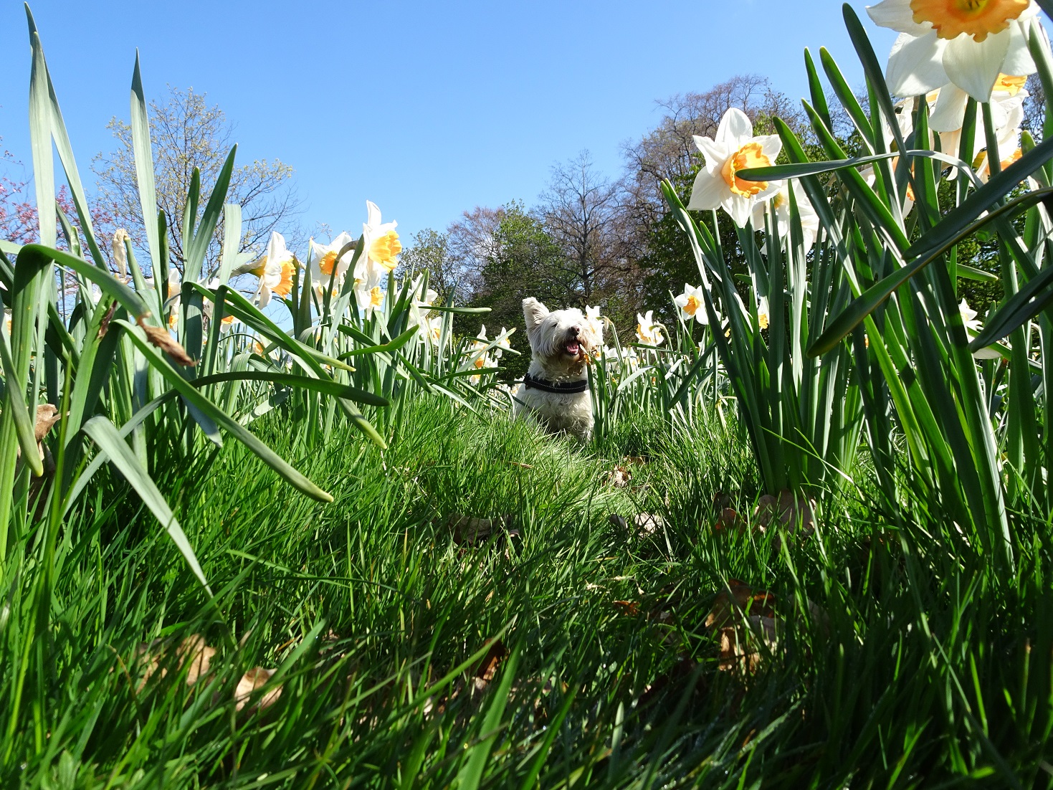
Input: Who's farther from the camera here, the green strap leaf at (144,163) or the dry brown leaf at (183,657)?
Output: The green strap leaf
